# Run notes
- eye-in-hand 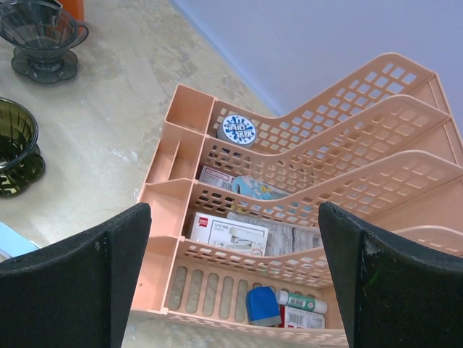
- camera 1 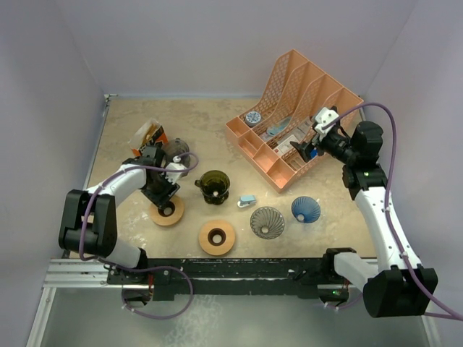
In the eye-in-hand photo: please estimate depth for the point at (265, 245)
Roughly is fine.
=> The depth is 41 cm.
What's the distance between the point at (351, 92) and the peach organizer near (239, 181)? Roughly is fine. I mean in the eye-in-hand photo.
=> Close to 22 cm.
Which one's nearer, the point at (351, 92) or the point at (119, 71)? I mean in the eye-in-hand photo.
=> The point at (351, 92) is the nearer one.
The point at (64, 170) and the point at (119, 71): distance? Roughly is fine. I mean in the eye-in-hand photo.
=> Close to 23 cm.
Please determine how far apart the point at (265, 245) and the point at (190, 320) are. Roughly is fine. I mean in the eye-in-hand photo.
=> Straight line: 14 cm.
